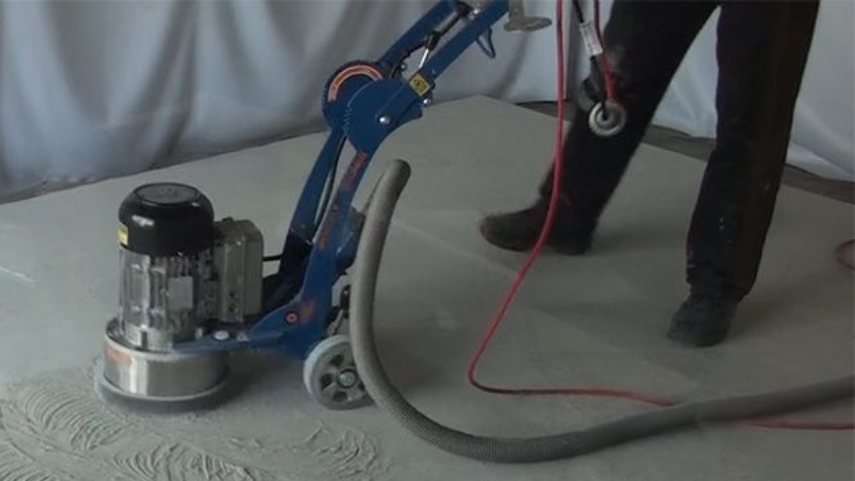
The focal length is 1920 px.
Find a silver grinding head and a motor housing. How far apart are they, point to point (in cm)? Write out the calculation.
Silver grinding head: pixel (159, 372), depth ≈ 416.3 cm
Motor housing: pixel (177, 291), depth ≈ 405.2 cm
Difference in the image plane ≈ 17.7 cm
Depth difference = 416.3 - 405.2 = 11.1 cm
Distance = √(difference in the image plane² + depth difference²) = √(17.7² + 11.1²) = 20.9 cm
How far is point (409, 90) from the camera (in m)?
4.012
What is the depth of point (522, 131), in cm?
611.9
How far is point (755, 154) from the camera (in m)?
4.362
